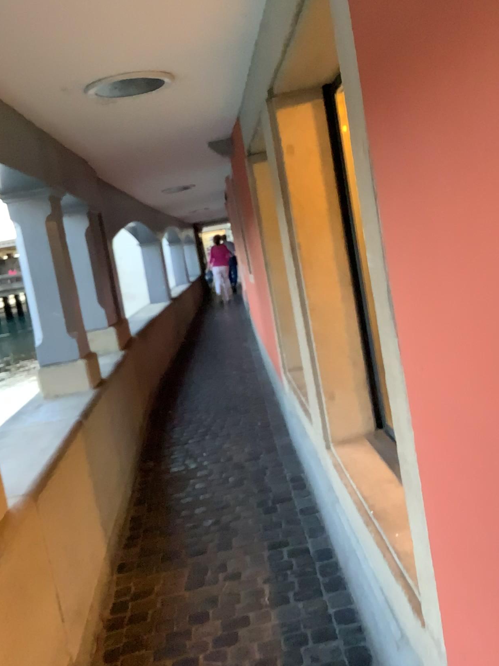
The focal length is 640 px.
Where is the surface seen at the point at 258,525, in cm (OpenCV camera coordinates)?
(4, 94, 318)

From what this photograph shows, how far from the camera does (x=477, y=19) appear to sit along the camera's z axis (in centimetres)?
63

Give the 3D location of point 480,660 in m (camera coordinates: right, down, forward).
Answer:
(0.35, 0.50, 0.99)

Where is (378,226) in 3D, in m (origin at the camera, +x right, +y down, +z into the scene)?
(0.23, -0.19, 1.14)

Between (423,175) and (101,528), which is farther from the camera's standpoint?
(101,528)

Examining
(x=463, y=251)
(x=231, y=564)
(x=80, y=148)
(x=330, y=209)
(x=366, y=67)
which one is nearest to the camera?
(x=463, y=251)

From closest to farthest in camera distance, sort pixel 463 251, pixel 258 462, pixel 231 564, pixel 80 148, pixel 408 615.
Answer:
pixel 463 251
pixel 408 615
pixel 231 564
pixel 80 148
pixel 258 462

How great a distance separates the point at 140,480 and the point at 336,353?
205 cm

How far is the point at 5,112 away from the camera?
2524 mm

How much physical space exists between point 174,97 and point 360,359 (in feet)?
4.88

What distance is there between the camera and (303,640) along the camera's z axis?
2.25m

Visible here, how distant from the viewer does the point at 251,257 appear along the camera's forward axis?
14.2 ft

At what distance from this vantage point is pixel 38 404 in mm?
3353

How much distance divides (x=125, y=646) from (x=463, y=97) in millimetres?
2320

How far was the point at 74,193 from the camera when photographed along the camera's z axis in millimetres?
3974

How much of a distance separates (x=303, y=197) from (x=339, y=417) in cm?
87

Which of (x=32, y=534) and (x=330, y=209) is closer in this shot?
(x=32, y=534)

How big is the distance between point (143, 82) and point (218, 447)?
2657 mm

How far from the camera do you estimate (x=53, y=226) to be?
351cm

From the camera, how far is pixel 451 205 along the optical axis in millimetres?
786

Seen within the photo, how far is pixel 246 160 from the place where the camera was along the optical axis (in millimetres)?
4038

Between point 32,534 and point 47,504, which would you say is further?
point 47,504

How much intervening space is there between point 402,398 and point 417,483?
158 mm
